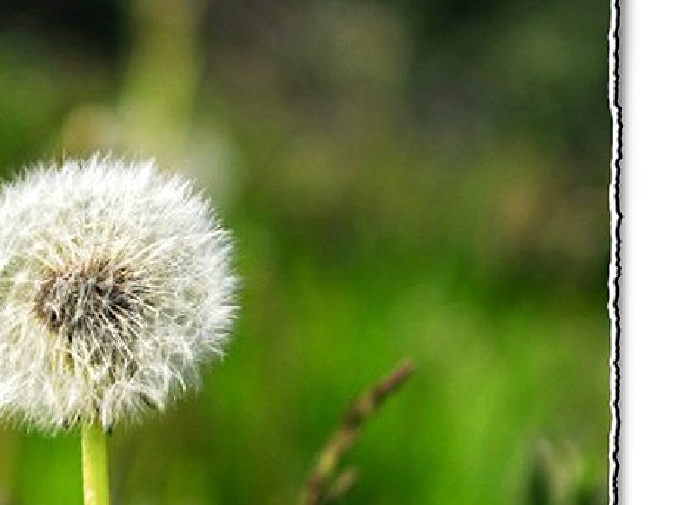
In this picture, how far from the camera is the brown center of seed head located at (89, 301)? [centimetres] 35.4 cm
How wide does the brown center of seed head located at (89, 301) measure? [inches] 0.6 in
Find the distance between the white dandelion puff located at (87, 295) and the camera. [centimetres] 35.4 cm
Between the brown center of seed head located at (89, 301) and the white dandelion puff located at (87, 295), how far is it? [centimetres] 0.1 cm
